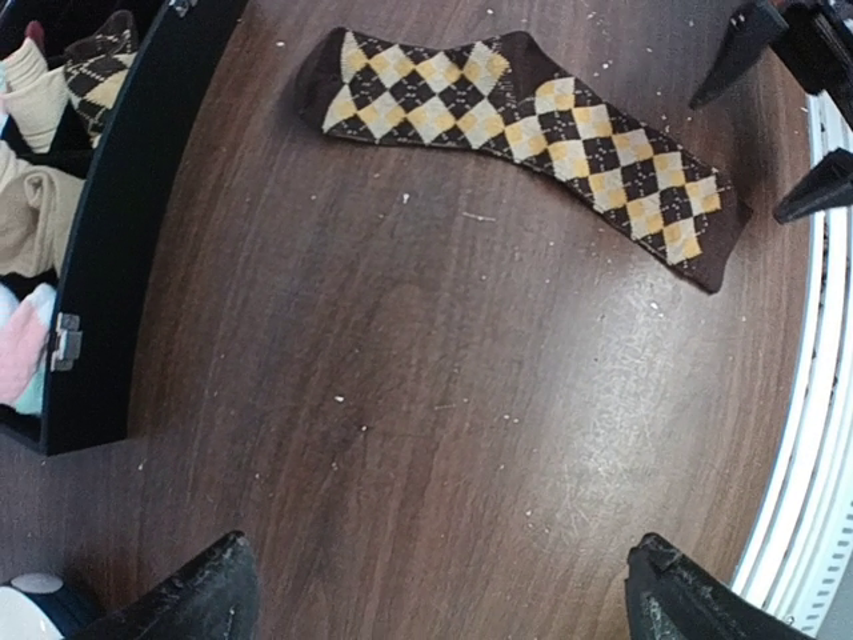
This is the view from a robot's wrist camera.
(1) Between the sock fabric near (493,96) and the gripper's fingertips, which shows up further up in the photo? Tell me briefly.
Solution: In the photo, the sock fabric near (493,96) appears further up.
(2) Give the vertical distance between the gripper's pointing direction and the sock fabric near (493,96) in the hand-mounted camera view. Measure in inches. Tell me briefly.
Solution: About 4.6 inches up.
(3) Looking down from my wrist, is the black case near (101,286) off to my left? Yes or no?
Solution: Yes
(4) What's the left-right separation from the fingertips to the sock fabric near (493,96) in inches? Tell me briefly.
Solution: About 1.2 inches right.
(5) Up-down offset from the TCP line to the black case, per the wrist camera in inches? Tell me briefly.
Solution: Go 1.0 inches up.
